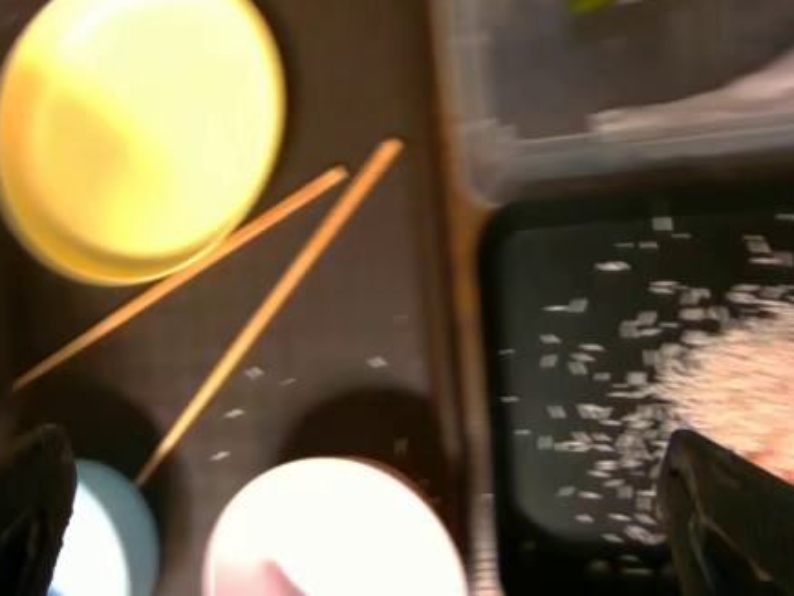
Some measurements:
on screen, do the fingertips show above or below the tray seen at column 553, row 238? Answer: below
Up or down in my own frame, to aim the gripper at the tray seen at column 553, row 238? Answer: down
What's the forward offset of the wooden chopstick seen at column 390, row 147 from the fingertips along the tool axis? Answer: 24.1 cm
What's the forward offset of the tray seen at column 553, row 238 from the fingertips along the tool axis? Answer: 20.1 cm
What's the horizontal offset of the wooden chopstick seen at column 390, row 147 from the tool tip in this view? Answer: 1.5 cm to the right
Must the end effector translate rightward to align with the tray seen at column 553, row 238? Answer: yes
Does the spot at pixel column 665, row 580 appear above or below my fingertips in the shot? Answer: below
